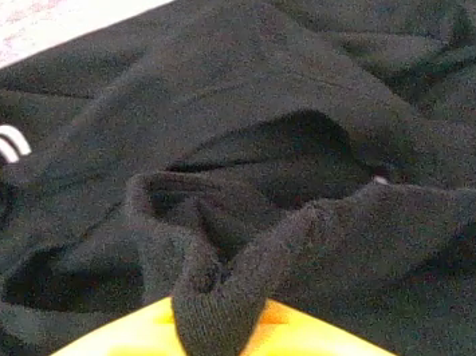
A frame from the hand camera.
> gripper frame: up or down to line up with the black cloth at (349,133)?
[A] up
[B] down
B
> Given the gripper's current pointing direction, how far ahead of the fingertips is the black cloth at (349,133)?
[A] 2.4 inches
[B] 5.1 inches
B
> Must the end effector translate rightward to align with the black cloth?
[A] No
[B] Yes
B
